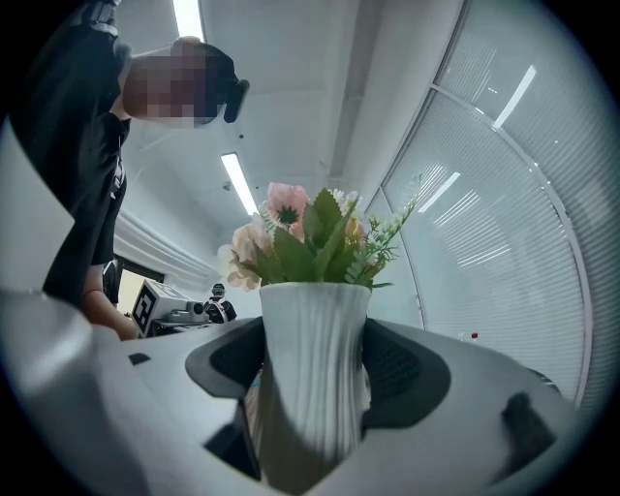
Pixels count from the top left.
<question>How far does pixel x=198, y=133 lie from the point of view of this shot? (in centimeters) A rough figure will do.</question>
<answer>It's about 154 centimeters away.</answer>
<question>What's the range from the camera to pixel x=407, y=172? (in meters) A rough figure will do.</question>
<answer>Close to 1.13 meters.</answer>
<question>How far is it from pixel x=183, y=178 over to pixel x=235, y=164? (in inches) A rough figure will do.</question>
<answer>Roughly 64 inches.</answer>
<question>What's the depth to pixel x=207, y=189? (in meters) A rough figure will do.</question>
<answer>Pixel x=207, y=189 sits about 2.53 meters away.</answer>
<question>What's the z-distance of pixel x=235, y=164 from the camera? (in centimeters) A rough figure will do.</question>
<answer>About 160 centimeters from the camera.</answer>
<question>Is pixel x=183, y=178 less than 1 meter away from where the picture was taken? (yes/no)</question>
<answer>no</answer>
